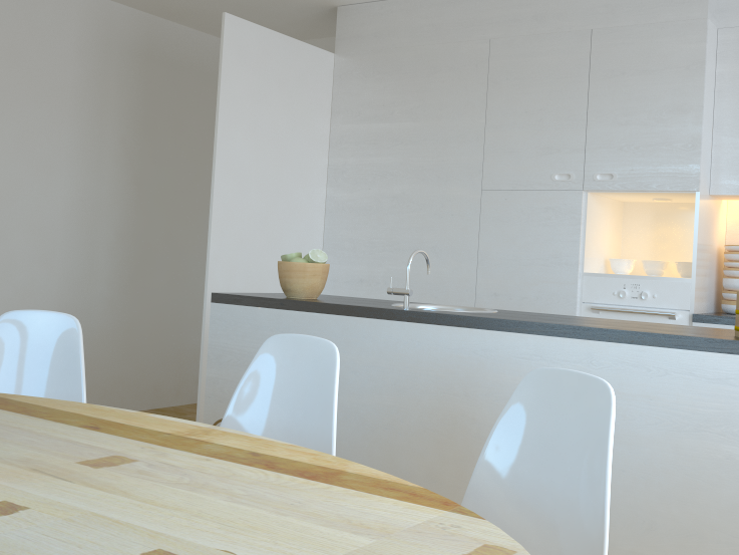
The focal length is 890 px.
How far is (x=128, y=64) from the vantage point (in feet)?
19.5

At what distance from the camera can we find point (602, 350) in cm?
265

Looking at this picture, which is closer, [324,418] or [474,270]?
[324,418]

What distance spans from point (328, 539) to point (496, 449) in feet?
2.74

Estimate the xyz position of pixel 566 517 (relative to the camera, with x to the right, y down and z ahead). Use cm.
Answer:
(40, 49, 181)

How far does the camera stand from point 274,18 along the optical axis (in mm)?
5945

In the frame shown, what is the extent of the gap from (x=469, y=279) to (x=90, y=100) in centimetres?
271

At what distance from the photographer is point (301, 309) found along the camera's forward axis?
3.33 meters

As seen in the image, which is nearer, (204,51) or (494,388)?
(494,388)

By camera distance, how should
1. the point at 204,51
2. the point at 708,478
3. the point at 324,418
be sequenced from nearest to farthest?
the point at 324,418
the point at 708,478
the point at 204,51

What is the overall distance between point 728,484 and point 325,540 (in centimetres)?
162

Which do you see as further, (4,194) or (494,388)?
(4,194)

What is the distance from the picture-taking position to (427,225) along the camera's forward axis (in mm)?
5125

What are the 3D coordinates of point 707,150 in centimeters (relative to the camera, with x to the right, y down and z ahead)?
(169, -64, 433)

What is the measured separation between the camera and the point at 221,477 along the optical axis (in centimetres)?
155

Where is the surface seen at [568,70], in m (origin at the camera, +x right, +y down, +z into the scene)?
(1.06, -1.10, 4.64)

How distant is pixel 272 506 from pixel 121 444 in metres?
0.51

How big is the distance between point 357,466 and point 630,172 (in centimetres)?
319

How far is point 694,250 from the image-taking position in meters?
4.26

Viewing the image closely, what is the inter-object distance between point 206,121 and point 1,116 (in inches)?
63.5

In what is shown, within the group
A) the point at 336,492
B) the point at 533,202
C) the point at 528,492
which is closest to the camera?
the point at 336,492

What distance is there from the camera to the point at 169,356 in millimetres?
6413

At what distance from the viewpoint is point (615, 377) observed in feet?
8.62
